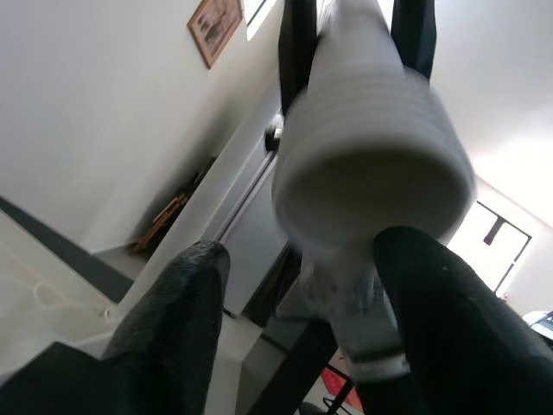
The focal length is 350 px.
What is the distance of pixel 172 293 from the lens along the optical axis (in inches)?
2.80

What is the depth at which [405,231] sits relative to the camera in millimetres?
83

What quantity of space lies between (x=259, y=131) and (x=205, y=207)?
11.1 cm

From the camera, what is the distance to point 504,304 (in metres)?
0.066

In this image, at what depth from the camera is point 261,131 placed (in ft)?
1.380

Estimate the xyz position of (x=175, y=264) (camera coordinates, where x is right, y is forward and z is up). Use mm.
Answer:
(-24, 81, -13)

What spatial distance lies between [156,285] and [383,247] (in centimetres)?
5.3

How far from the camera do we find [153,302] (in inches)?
2.71

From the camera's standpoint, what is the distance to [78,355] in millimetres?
61

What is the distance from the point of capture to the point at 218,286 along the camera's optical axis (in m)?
0.084

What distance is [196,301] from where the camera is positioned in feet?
0.238

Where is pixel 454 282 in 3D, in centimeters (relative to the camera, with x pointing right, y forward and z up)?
(3.5, 6.9, -1.5)

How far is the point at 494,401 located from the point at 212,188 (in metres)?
0.377

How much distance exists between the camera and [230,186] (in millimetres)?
421

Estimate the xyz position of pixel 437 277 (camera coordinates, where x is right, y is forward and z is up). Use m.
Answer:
(0.033, 0.073, -0.015)
